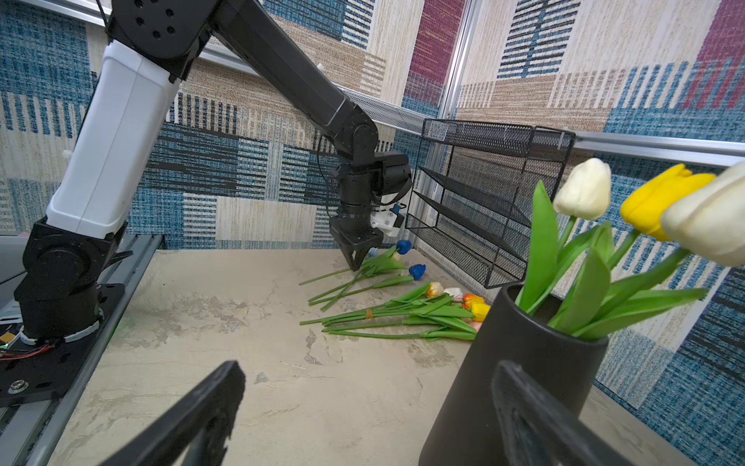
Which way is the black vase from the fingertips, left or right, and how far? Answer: 12.7 centimetres to the right
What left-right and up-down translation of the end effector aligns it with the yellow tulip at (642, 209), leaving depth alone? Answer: 18.2 centimetres to the right / 2.1 centimetres up
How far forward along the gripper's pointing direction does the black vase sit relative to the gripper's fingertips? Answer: 5.3 centimetres
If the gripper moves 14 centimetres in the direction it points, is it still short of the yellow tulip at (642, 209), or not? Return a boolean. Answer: False
